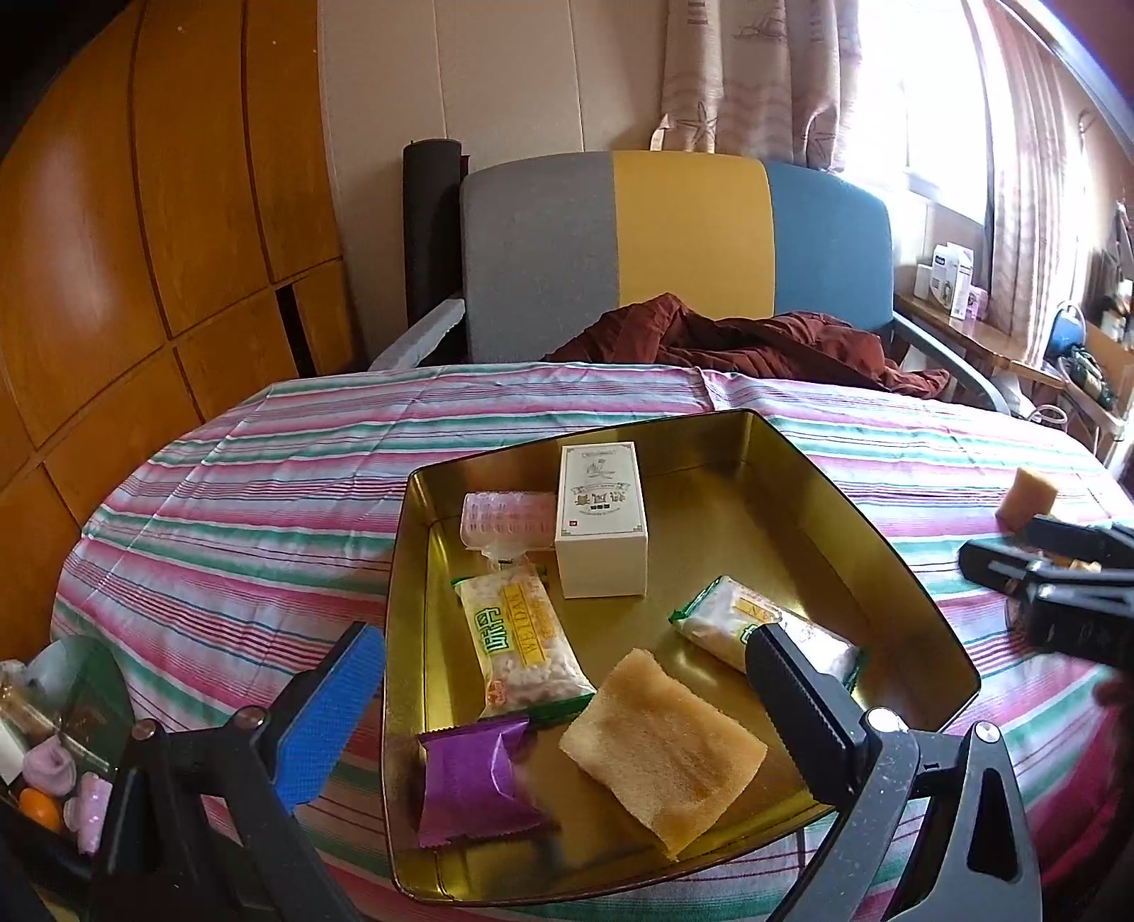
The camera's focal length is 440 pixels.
Width-wise, the white carton at column 600, row 516 comes in at 5 cm.
Comparing the striped cloth with the rust-brown garment, the nearer to the camera is the striped cloth.
